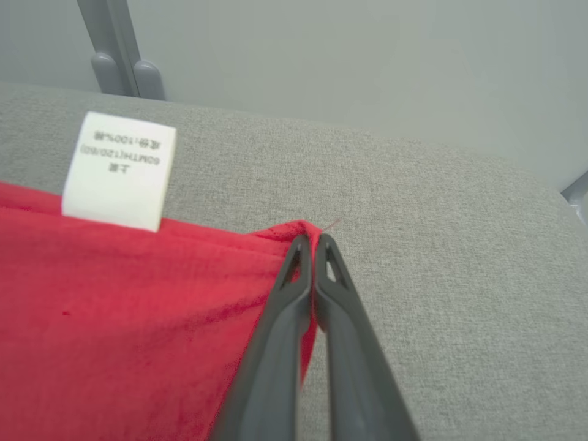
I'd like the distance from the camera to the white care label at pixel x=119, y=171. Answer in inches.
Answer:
The depth is 4 in.
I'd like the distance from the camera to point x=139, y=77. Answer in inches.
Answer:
The depth is 20 in.
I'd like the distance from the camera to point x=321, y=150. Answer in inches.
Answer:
The depth is 9 in.
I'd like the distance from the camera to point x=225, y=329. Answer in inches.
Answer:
The depth is 5 in.
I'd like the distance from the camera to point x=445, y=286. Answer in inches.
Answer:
The depth is 7 in.
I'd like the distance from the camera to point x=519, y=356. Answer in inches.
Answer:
The depth is 6 in.
